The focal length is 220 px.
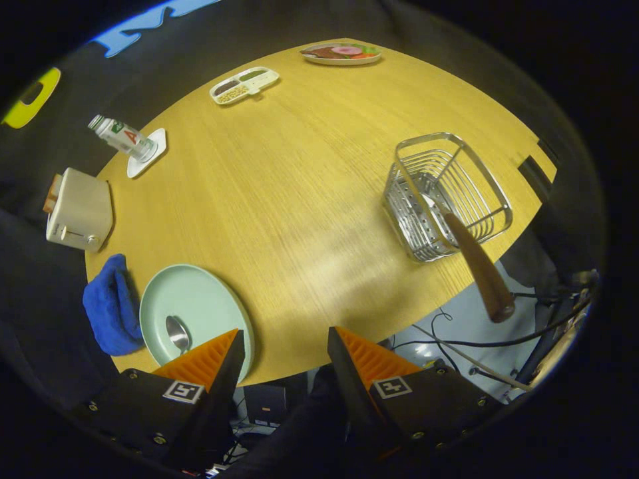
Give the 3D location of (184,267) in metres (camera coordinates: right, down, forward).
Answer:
(-0.159, 0.037, 0.221)

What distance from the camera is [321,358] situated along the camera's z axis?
196 millimetres

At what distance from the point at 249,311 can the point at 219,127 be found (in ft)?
1.258

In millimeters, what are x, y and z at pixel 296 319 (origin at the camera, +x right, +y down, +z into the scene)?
(-22, 95, 212)

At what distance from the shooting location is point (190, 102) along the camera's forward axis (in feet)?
1.341

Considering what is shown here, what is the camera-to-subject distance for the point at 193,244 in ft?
0.854

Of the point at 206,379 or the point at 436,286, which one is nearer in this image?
the point at 206,379

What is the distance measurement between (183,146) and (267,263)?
13.81 inches

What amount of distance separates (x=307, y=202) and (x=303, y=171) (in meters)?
0.053

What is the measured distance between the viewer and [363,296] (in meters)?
0.210

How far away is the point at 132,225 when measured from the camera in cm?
30.5

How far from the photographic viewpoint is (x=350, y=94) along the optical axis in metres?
0.316

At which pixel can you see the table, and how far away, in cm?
(321, 199), 24.9 cm

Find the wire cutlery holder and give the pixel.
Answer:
(444,193)

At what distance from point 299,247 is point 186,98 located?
640 mm

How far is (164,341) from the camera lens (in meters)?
0.217

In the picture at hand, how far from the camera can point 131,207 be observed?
0.323m

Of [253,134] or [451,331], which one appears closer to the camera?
[253,134]

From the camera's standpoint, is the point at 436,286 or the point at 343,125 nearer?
the point at 436,286
